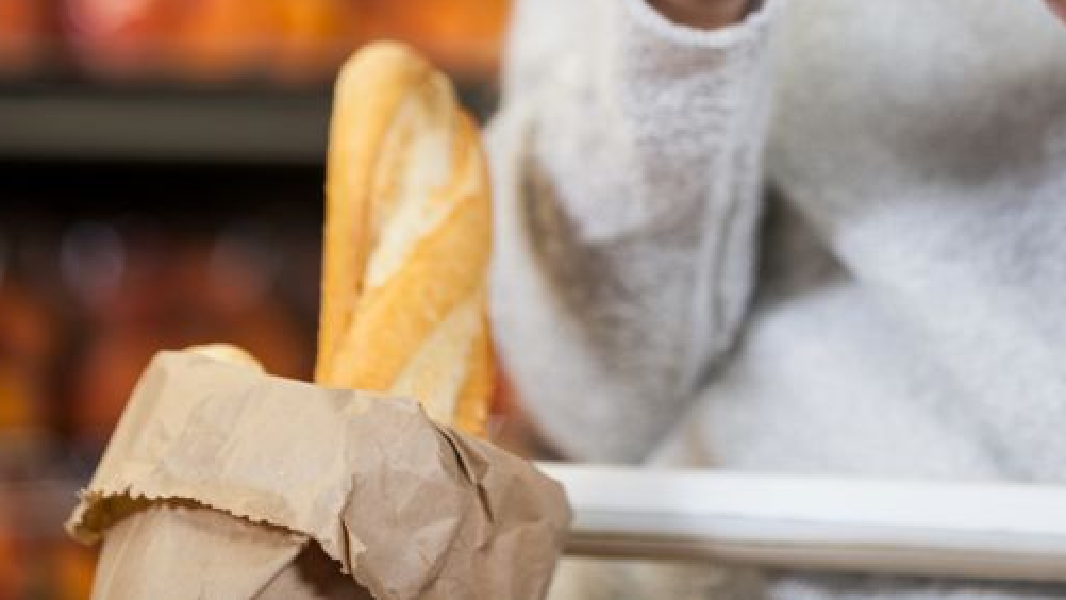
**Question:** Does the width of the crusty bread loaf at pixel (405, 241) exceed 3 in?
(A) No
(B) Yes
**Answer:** A

